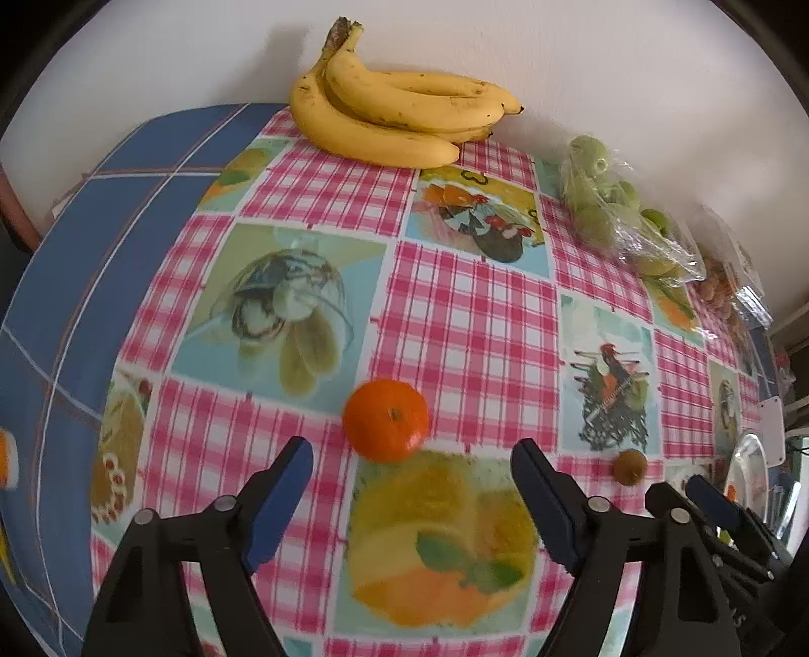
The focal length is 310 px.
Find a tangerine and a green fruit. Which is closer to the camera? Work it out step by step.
Tangerine: at (386, 418), depth ~ 12.7 cm
Green fruit: at (588, 153), depth ~ 21.0 cm
Depths: 12.7 < 21.0
Closer to the camera: tangerine
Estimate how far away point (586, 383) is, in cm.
19.0
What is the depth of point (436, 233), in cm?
20.6
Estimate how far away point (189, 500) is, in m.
0.122
